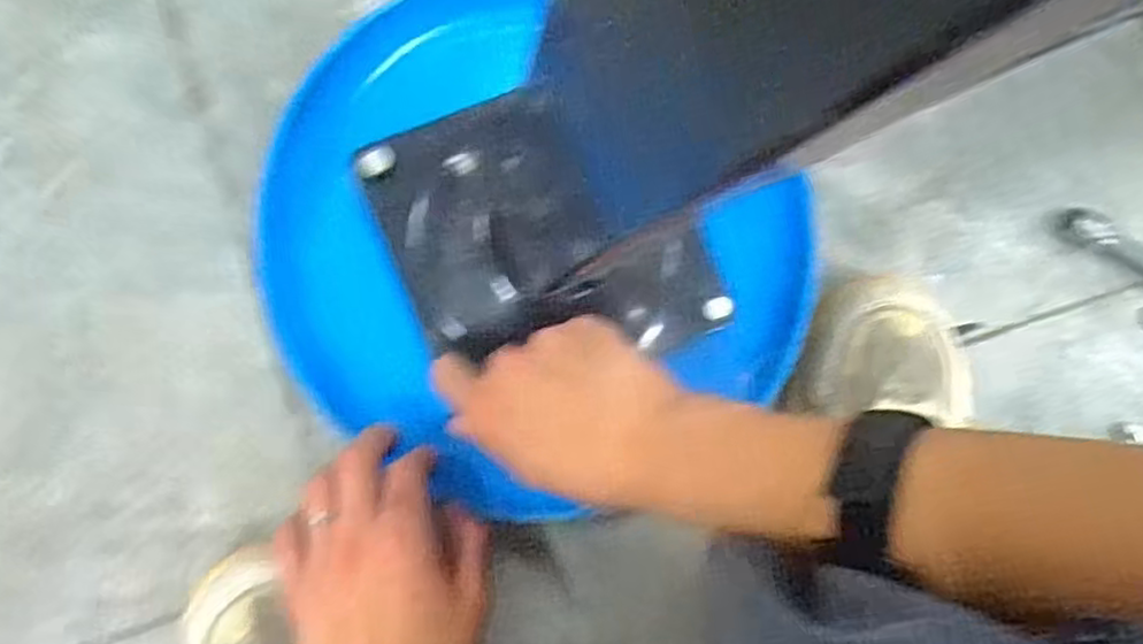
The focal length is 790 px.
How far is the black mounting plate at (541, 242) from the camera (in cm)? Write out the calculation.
Edges: (528, 91), (636, 345)
Real span ≈ 15.0 cm
Span in pixels = √((636 − 528)² + (345 − 91)²) = 276 px
Depth = focal length × real span ÷ span in pixels = 790 × 15.0 ÷ 276 = 42.9 cm
